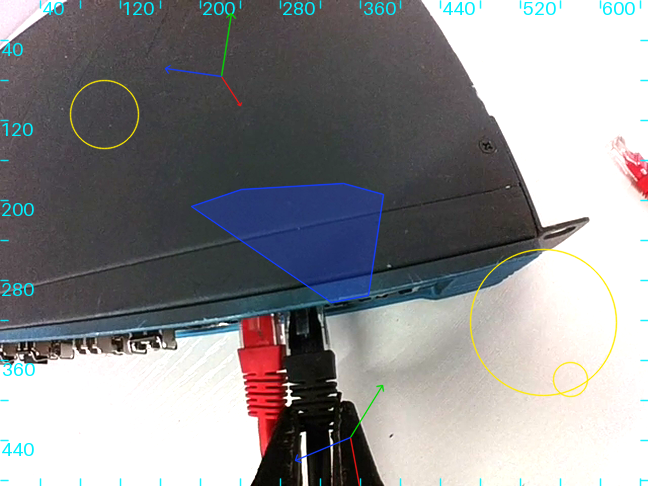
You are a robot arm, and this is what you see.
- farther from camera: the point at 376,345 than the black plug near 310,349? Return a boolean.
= true
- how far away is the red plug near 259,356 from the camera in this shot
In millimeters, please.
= 96
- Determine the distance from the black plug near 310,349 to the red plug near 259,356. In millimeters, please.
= 15
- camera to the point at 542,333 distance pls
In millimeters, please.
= 112
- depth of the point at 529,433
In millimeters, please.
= 100
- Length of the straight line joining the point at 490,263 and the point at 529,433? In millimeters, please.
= 76
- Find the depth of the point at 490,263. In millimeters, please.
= 82
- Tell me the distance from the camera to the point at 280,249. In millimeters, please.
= 92
